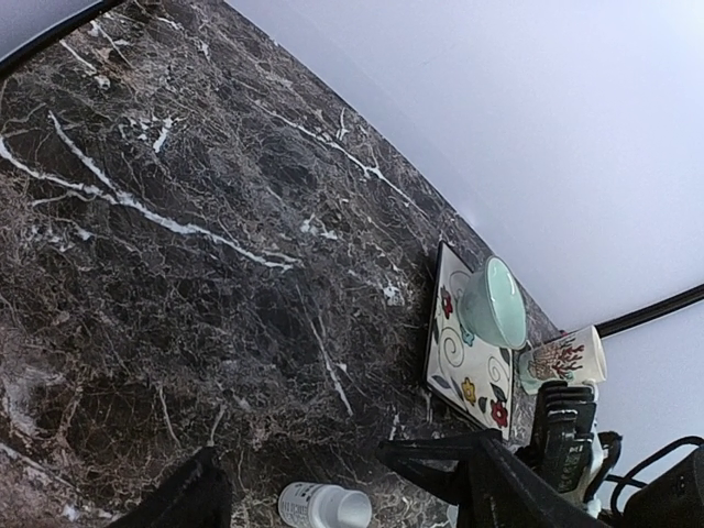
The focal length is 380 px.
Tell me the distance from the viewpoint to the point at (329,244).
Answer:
13.8 inches
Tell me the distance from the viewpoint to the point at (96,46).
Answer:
9.2 inches
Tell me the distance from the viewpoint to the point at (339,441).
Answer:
10.8 inches
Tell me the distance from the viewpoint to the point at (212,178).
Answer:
11.1 inches
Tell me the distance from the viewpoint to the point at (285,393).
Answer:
10.2 inches
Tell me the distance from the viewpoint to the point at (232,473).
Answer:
8.1 inches
